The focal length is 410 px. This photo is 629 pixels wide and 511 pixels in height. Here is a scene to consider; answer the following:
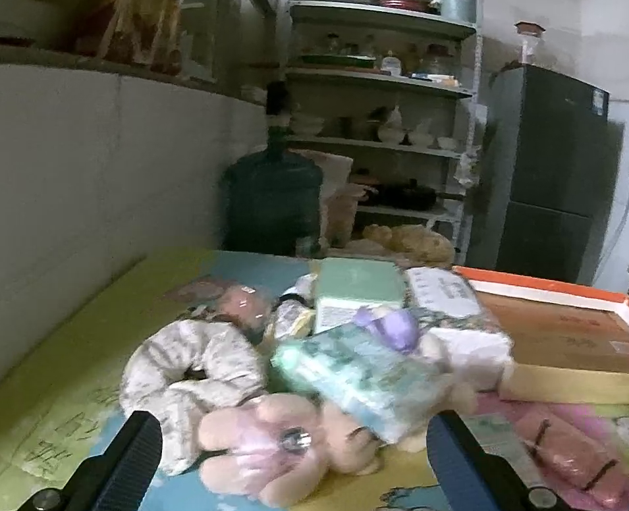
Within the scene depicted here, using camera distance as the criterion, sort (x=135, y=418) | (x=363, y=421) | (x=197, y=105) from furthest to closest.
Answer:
(x=197, y=105) → (x=363, y=421) → (x=135, y=418)

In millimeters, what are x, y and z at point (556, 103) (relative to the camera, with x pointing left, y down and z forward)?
(-1202, -794, 1670)

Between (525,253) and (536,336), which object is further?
(525,253)

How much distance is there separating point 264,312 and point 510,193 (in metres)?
1.875

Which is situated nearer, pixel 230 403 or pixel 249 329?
pixel 230 403

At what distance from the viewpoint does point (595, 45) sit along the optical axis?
1.878 metres

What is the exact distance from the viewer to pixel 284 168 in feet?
3.500

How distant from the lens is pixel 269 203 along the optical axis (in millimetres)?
1082

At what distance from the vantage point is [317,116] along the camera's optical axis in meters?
2.189

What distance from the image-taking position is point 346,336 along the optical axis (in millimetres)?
238

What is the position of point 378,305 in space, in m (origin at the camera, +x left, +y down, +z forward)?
(-0.046, 0.035, 0.289)

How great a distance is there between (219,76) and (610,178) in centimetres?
208.7

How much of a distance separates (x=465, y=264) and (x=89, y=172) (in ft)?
7.555

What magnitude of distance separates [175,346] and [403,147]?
192.5 cm

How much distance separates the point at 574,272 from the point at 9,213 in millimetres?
2485

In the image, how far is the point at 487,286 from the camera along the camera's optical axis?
485 mm

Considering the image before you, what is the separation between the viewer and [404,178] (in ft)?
7.533

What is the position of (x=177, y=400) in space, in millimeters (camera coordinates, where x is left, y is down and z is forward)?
(76, 79, 206)

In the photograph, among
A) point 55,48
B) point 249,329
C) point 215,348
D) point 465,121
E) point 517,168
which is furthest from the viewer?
point 465,121

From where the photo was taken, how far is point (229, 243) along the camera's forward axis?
1.142m

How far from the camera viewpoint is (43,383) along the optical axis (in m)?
0.259

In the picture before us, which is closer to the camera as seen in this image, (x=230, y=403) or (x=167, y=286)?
(x=230, y=403)

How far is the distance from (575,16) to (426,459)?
3.037 metres
